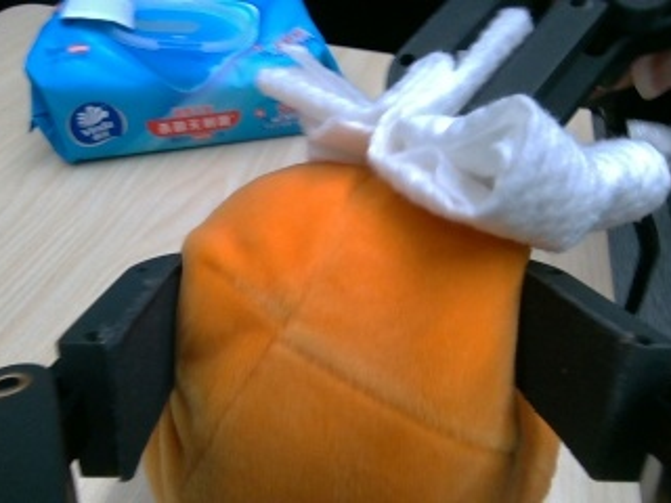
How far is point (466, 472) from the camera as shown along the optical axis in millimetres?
75

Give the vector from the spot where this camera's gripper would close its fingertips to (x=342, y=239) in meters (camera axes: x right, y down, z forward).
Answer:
(0.001, -0.010, -0.036)

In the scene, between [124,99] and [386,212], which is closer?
[386,212]

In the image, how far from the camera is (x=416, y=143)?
8.3 centimetres

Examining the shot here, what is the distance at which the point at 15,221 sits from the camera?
0.262 meters

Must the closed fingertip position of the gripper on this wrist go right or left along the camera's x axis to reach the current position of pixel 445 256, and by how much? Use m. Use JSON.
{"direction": "right", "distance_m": 0.018}

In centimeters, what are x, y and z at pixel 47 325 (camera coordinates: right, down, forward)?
(-14.4, 3.7, 21.6)

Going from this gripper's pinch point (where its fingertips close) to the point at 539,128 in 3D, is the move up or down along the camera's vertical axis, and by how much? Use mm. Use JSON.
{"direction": "up", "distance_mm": 26}

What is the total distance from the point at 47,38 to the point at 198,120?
0.336 feet

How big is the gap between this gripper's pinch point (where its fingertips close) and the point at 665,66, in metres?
0.095

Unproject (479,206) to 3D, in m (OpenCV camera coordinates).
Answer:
(0.023, -0.007, 0.074)

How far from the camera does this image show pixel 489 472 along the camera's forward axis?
0.254 feet

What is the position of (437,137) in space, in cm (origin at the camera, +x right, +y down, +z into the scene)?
(1.7, -2.0, 7.9)

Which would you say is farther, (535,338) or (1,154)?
(1,154)

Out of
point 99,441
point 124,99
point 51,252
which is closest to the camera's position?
point 99,441

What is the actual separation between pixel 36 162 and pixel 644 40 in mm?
338

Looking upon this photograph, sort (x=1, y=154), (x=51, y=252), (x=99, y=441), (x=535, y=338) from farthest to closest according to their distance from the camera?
(x=1, y=154)
(x=51, y=252)
(x=535, y=338)
(x=99, y=441)

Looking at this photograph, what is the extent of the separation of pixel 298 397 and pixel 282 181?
0.129ft

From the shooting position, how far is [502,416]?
0.263 ft

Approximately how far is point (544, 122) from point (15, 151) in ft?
1.164

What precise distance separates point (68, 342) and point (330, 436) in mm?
42

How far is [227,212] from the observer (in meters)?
0.088

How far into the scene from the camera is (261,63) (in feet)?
0.956

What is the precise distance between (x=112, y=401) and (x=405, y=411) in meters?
0.045

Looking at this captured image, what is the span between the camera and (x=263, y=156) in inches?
12.37

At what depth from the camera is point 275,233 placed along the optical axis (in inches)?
3.19

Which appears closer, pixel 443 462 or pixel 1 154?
pixel 443 462
